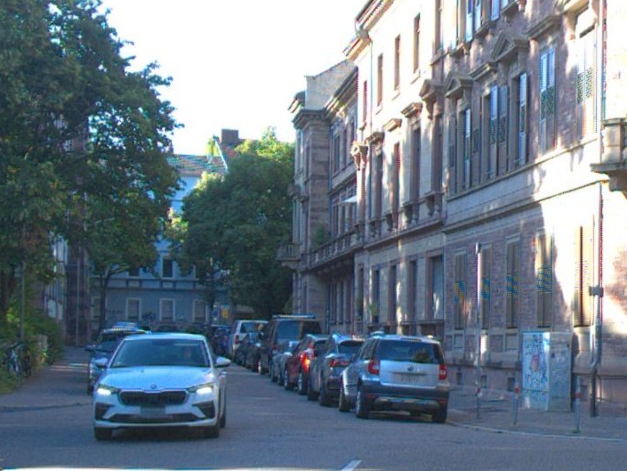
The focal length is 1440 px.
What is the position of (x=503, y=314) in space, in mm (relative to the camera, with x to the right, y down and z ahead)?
(4810, 1906, 36307)

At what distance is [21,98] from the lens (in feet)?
138

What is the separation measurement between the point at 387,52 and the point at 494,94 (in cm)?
1603

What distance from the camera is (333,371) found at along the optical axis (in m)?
32.9

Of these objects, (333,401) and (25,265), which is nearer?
(333,401)

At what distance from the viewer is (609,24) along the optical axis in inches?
1135

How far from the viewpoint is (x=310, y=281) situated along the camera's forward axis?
7643 centimetres

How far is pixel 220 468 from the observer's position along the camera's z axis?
55.0ft

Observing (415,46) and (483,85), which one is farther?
(415,46)

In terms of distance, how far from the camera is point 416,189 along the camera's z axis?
4844 centimetres

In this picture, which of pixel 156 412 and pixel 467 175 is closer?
pixel 156 412

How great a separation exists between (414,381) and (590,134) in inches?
248

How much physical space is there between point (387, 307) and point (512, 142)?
1663cm

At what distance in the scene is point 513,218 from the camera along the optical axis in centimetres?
3554

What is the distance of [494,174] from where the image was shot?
3752 centimetres

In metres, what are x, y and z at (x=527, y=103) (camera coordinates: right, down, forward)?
(5.18, -3.07, 34.67)

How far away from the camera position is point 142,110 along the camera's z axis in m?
45.1

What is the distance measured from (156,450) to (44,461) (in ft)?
5.51

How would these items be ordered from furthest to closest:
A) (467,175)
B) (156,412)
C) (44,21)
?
(44,21)
(467,175)
(156,412)

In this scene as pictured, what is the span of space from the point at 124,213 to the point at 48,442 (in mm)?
26211

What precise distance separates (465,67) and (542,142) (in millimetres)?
8011

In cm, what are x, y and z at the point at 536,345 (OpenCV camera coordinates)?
(486, 227, 3111)

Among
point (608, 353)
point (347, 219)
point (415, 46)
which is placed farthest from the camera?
point (347, 219)
